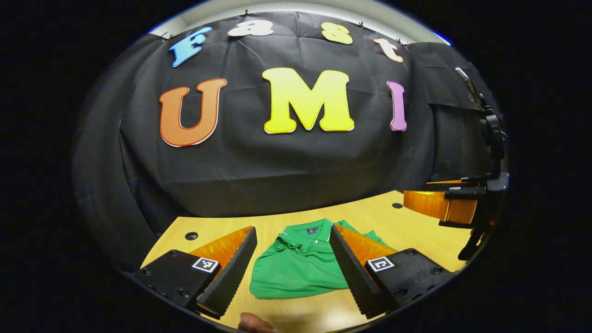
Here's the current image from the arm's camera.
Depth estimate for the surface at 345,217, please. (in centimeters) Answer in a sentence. The surface at 345,217 has a depth from the camera of 45.2 centimetres.
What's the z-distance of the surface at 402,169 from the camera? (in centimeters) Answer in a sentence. The surface at 402,169 has a depth from the camera of 60.9 centimetres.
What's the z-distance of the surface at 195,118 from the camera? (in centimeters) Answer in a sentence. The distance from the camera to the surface at 195,118 is 40.3 centimetres.
